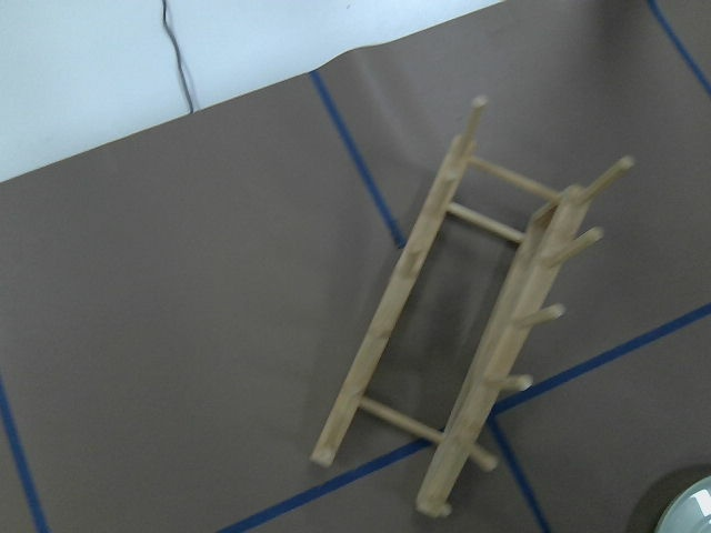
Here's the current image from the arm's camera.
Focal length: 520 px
[request] Is pixel (7, 353) at less than 0.8 m from the camera?
[reply] Yes
[request] How far into the scene is pixel (293, 97), counting from the camera? Tell me briefly.
[reply] Approximately 0.552 m.
[request] How far into the scene is pixel (556, 473), counting from the camera? Tell me briefly.
[reply] Depth: 0.468 m.
[request] Let me know the depth of pixel (147, 144). Answer in a sentence.
[reply] The depth is 0.534 m.
[request] Pixel (41, 443) is less than 0.2 m from camera, true?
[reply] No
[request] How far back from the lens is pixel (98, 503)? Tell me briefly.
[reply] Somewhere near 0.452 m.
